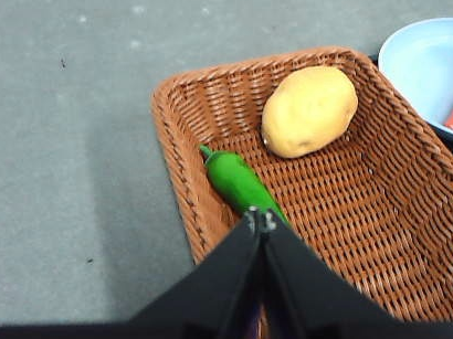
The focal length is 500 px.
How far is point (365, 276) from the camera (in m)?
0.344
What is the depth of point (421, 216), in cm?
36.5
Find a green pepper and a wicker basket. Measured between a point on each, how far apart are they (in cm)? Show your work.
Green pepper: pixel (236, 181), depth ~ 36.3 cm
Wicker basket: pixel (430, 224), depth ~ 35.9 cm
Difference across the image ~ 14.1 cm
Depth difference = 36.3 - 35.9 = 0.4 cm
Total distance = sqrt(difference across the image**2 + depth difference**2) = sqrt(14.1**2 + 0.4**2) = 14.1 cm
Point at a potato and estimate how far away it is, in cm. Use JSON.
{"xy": [308, 110], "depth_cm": 38.4}
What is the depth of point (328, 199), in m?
0.390
